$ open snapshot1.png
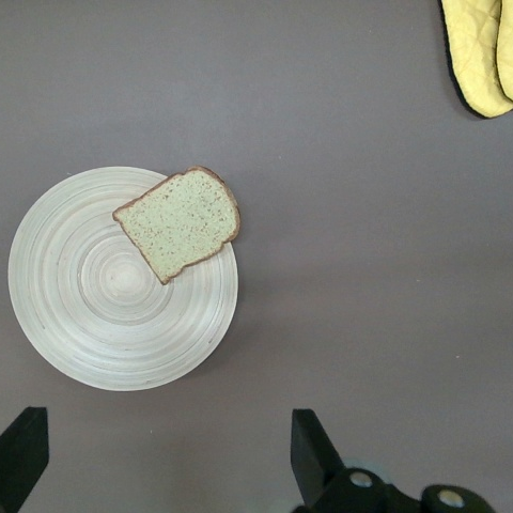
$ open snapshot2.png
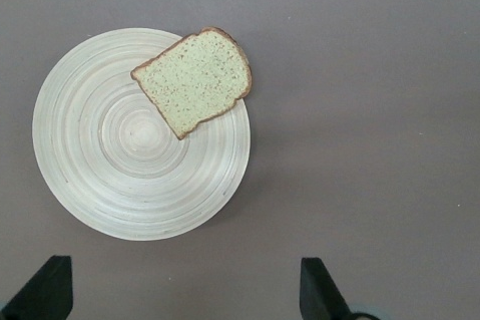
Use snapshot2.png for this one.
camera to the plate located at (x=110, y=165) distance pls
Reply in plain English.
Around 56.9 centimeters.
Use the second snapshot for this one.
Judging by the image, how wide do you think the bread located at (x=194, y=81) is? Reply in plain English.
Roughly 14.2 centimeters.
